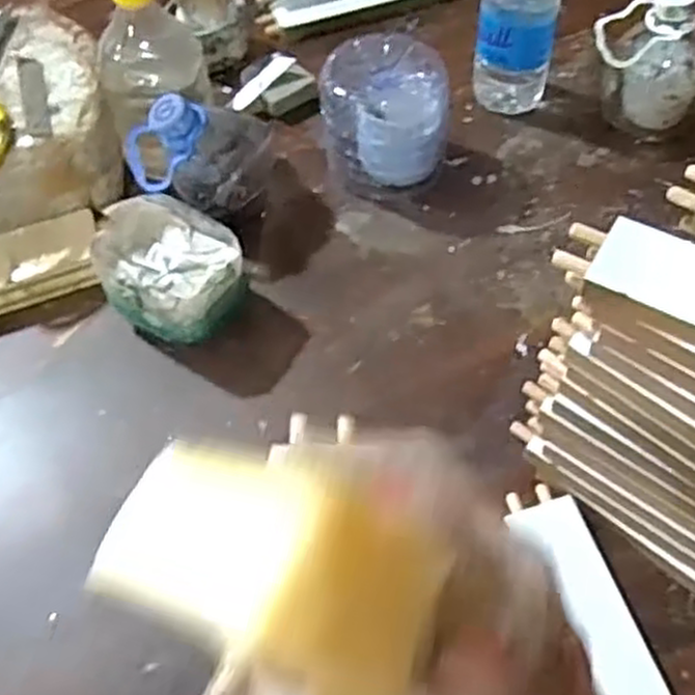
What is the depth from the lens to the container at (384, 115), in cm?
67.6
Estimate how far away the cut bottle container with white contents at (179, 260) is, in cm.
60.9
